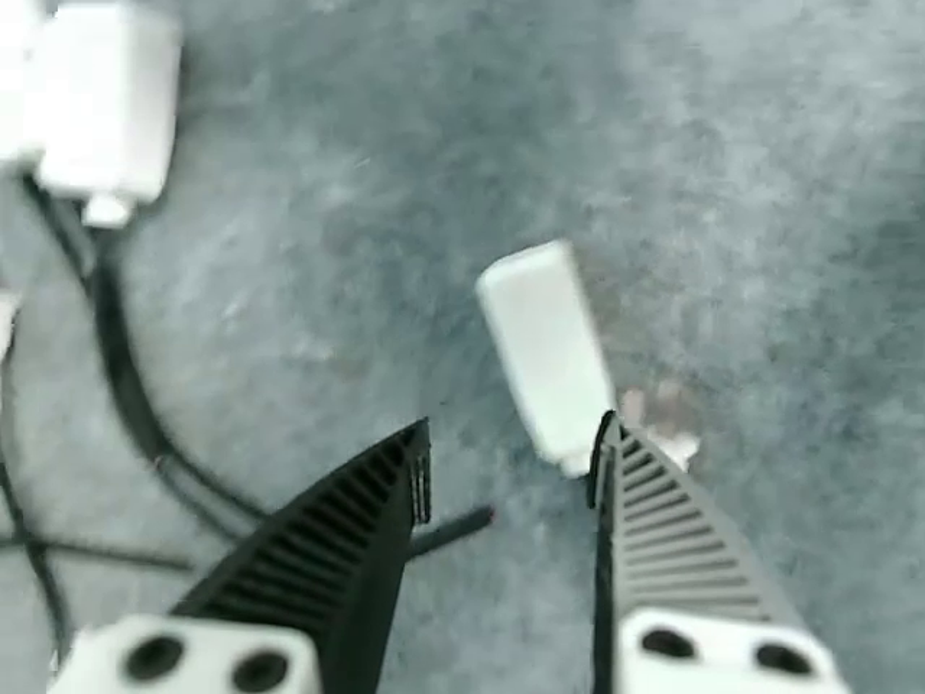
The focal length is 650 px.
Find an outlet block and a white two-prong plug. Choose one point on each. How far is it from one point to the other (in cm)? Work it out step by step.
Outlet block: pixel (97, 97), depth ≈ 17.8 cm
White two-prong plug: pixel (541, 354), depth ≈ 17.1 cm
Difference in the image plane ≈ 13.8 cm
Depth difference = 17.8 − 17.1 = 0.7 cm
Straight-line distance = √(difference in the image plane² + depth difference²) = √(13.8² + 0.7²) = 13.8 cm
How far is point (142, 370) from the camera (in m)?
0.21
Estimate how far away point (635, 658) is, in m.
0.07
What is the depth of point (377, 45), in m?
0.17
